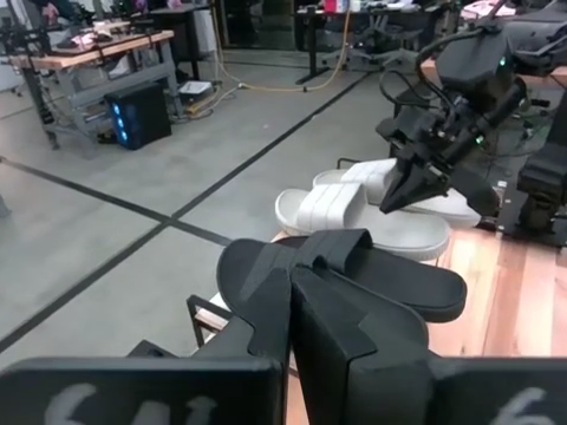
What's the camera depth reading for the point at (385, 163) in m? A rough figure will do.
0.6 m
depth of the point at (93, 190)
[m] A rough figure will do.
2.8 m
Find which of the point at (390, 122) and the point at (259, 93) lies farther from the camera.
The point at (259, 93)
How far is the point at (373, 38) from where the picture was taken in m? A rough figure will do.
4.6 m
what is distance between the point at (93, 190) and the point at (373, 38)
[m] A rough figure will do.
3.6 m
